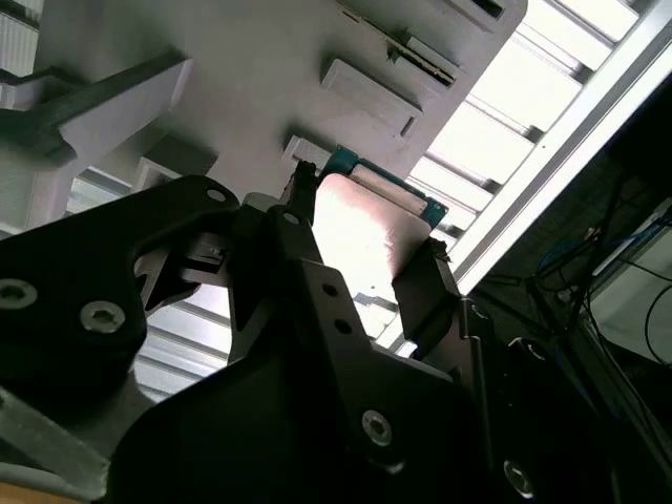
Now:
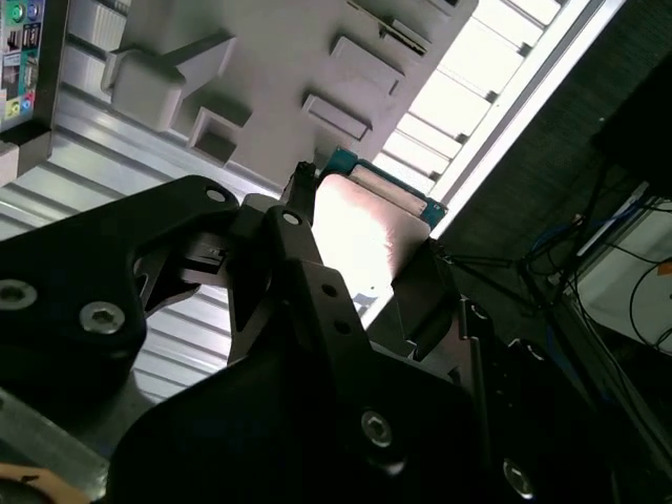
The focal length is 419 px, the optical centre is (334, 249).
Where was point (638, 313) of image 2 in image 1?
[654, 332]
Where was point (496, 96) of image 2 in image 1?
[541, 133]
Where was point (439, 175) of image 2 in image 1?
[462, 231]
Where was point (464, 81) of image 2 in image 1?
[500, 115]
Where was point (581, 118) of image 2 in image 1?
hidden
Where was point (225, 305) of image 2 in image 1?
[197, 375]
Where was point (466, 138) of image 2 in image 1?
[498, 184]
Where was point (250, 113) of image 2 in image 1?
[215, 157]
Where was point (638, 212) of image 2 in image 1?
[656, 228]
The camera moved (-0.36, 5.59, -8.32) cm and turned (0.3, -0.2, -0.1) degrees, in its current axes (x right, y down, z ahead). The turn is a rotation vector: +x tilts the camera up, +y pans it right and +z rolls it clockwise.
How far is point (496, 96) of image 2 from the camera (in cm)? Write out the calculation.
Same point in image 1: (541, 133)
Lens distortion: small
With the camera's turn undone = (541, 133) rotated by (-0.3, 0.2, 0.1) degrees = (543, 136)
Parallax in x = 543 - 496 = 47 px
Pixels from centre = 543 - 334 = 209 px
Depth = (focal length * move right - pixels from centre * move ahead) / parallax = (419 * (-0.36) - 209 * (-8.32)) / 47 = (-150.84 - (-1738.88)) / 47 = 1588.04 / 47 = 33.8 cm
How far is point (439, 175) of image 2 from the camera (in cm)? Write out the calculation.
Same point in image 1: (462, 231)
Lens distortion: small
With the camera's turn undone = (462, 231) rotated by (-0.3, 0.2, 0.1) degrees = (464, 233)
Parallax in y = 233 - 175 = 58 px
Pixels from centre = 233 - 249 = -16 px
Depth = (focal length * move down - pixels from centre * move ahead) / parallax = (419 * 5.59 - (-16) * (-8.32)) / 58 = (2342.21 - 133.12) / 58 = 2209.09 / 58 = 38.1 cm
